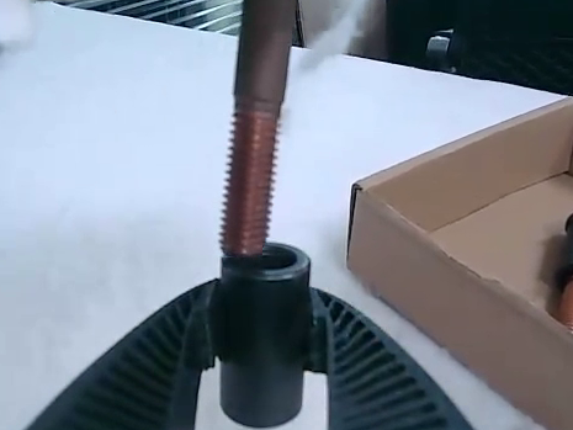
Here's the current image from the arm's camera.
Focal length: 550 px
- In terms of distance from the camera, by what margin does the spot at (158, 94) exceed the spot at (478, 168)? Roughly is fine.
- In this image, the spot at (158, 94) is behind the spot at (478, 168) by roughly 16 centimetres.
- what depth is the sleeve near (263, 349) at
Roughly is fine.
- The sleeve near (263, 349) lies at roughly 12 centimetres from the camera.
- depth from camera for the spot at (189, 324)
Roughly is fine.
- The scene depth at the spot at (189, 324) is 11 centimetres.
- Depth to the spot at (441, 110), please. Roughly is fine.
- The depth of the spot at (441, 110) is 40 centimetres.
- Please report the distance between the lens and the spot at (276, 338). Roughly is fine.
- The range from the camera to the spot at (276, 338) is 12 centimetres.
